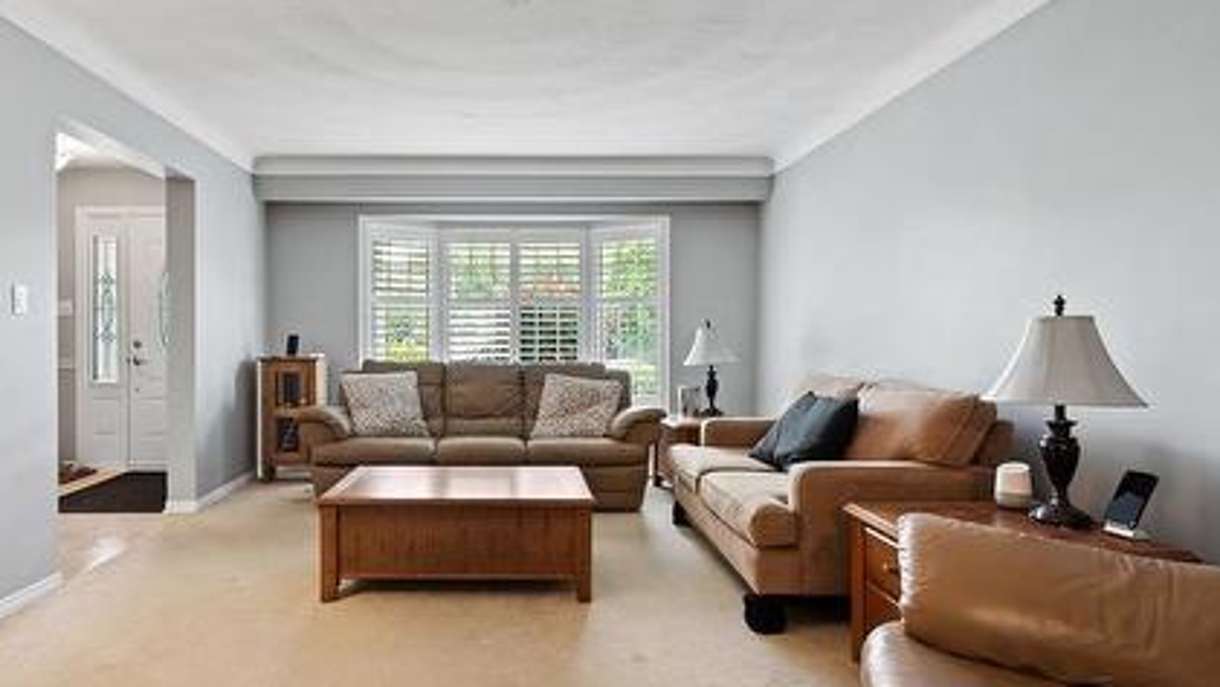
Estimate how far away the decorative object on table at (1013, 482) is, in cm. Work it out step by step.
Edges: (1013, 461), (1013, 509)
Real size ≈ 16.3 cm
Apparent size = 509 − 461 = 48 px
Focal length ≈ 750 px
Distance from the camera = focal length × real size / apparent size = 750 × 16.3 / 48 = 254.7 cm
